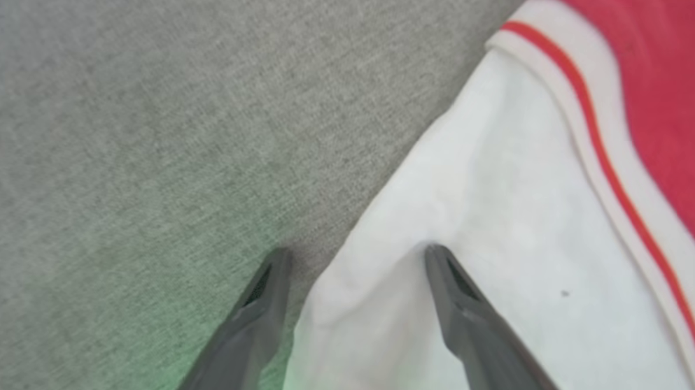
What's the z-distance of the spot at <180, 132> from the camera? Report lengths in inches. 4.4 inches or so.
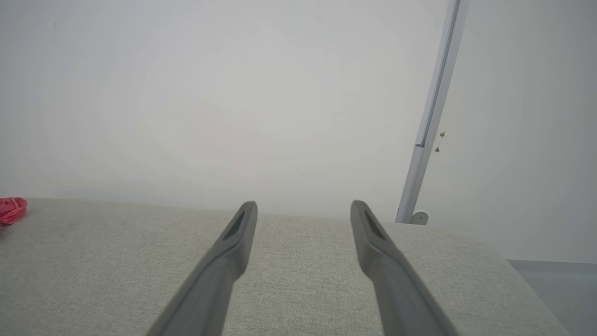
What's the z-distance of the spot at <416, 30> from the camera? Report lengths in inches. 17.0 inches or so.
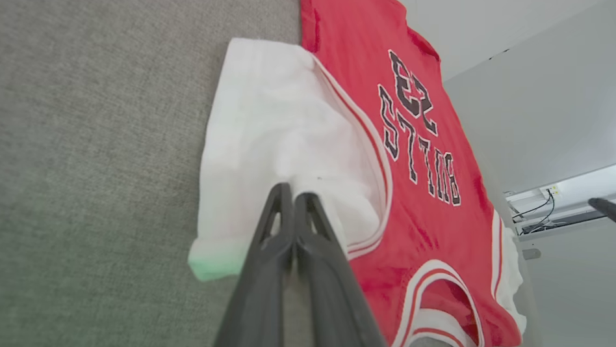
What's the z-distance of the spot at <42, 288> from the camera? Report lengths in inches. 3.9 inches or so.
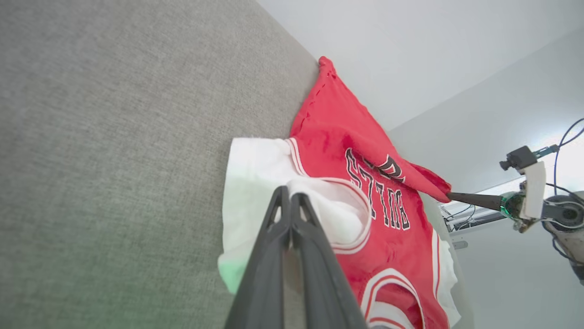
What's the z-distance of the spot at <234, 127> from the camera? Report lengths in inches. 6.8 inches or so.
